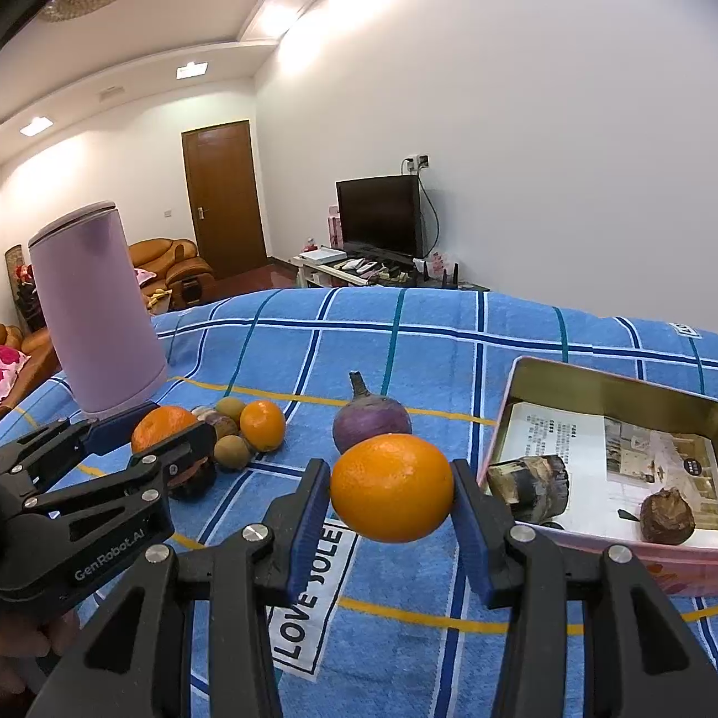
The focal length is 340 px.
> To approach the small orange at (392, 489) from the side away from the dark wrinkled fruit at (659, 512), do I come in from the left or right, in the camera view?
left
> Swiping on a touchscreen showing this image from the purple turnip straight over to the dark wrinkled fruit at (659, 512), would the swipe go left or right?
right
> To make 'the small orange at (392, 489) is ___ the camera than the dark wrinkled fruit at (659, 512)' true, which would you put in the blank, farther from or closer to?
closer to
